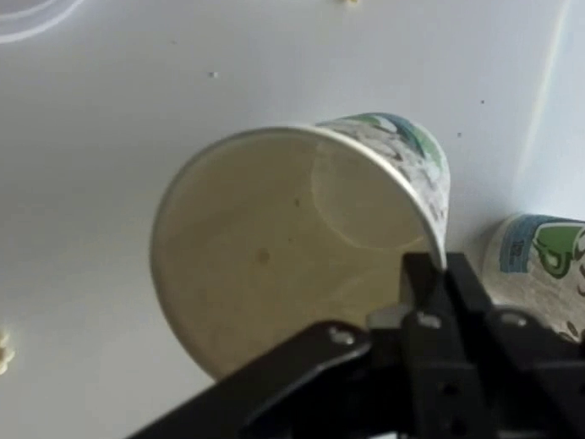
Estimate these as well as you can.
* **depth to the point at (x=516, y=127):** 35.9 cm.
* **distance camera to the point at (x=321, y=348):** 11.5 cm.
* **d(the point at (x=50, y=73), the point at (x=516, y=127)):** 25.4 cm.
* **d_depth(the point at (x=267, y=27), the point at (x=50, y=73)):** 3.7 cm.
